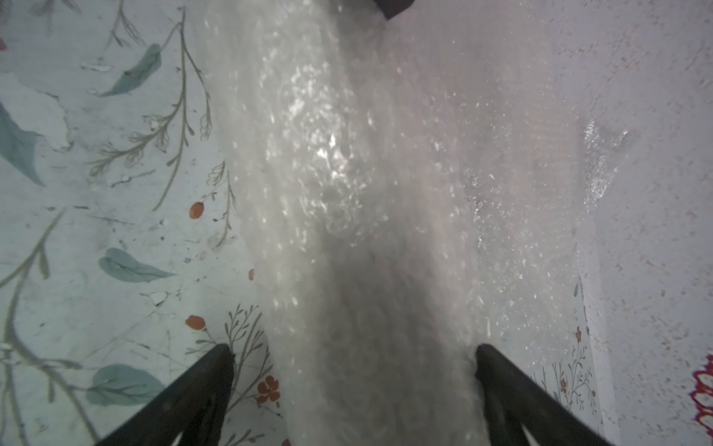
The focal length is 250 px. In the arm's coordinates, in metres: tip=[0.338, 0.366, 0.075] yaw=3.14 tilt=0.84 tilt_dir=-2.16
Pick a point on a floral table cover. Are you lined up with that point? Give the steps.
Floral table cover: at (96, 231)
Spot straight below the gripper: (302, 331)
Offset right in the image ≈ -0.093 m
Offset up in the image ≈ 0.046 m
Image right, in the arm's axes = (cos(yaw), sin(yaw)) = (cos(3.14), sin(3.14)) = (-1.000, 0.002)
Image up, in the arm's axes = (-sin(yaw), cos(yaw)) = (-0.002, -1.000)
Move = offset right * image right + offset up * image up = -0.093 * (-1.000, 0.002) + 0.046 * (-0.002, -1.000) = (0.093, -0.046) m
Goal = tip + move = (0.338, 0.366) + (0.093, -0.046) = (0.431, 0.320) m
Distance to move = sqrt(0.093^2 + (-0.046)^2) = 0.104 m
Lined up (within 0.02 m)? 0.104 >= 0.02, so no
